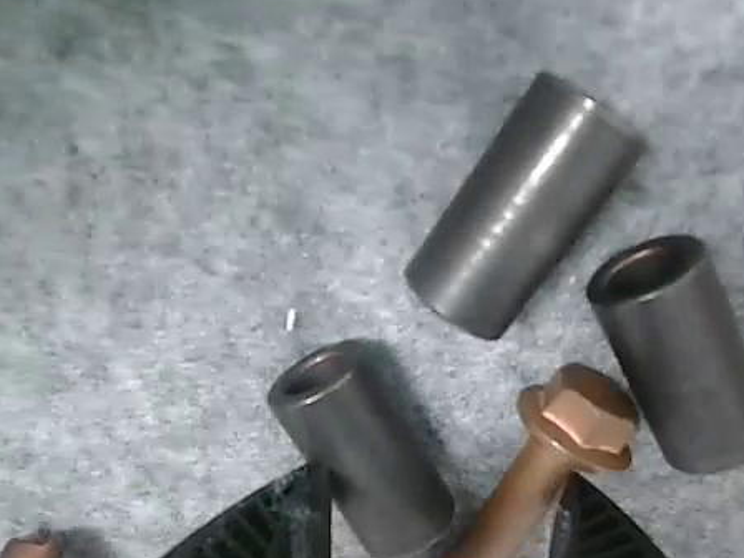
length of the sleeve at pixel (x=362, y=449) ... 0.038 m.
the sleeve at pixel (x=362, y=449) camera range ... 0.116 m.
